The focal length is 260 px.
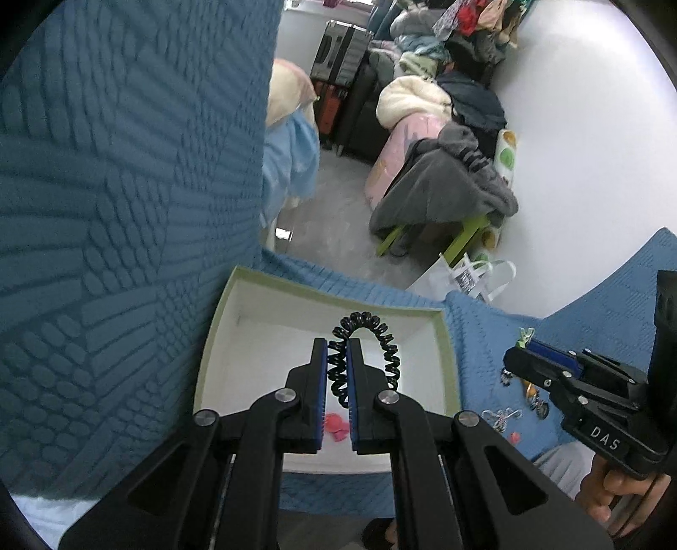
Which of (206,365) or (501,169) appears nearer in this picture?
(206,365)

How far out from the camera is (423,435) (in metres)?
0.058

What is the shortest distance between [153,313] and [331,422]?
233 millimetres

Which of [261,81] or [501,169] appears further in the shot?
[501,169]

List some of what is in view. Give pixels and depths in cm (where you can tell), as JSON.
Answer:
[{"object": "white box", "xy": [449, 338], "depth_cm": 26.9}, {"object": "black spiral hair tie", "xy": [383, 338]}, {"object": "blue blanket", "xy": [105, 211]}]

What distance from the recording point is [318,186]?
1274mm

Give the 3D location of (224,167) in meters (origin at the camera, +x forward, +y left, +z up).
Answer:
(0.184, 0.090, 0.090)

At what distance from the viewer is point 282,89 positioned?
33.0 cm

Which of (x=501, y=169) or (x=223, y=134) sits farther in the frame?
(x=501, y=169)

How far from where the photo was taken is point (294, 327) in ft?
1.110

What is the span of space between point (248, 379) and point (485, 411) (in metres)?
0.373

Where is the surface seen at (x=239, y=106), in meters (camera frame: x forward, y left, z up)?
(0.166, 0.078, 0.139)

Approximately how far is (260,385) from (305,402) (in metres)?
0.237

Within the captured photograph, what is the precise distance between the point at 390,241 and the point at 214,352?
0.909 meters

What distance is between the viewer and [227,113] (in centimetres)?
15.3

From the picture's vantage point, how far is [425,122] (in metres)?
0.879

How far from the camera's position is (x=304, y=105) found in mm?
487

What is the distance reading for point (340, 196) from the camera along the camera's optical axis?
4.188 feet
